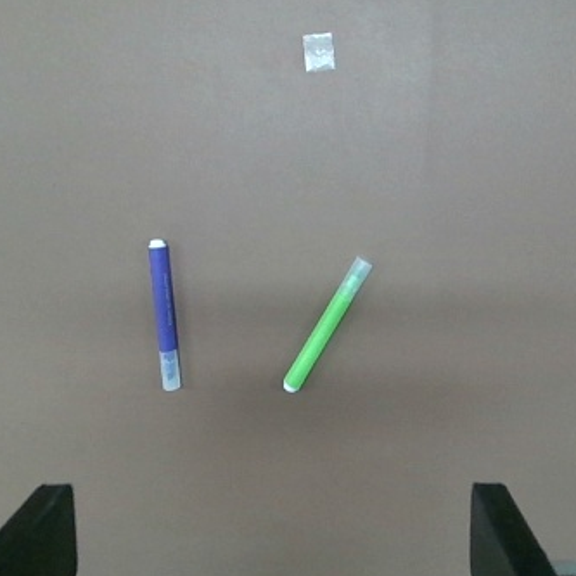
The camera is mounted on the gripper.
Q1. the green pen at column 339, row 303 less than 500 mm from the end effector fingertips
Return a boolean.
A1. true

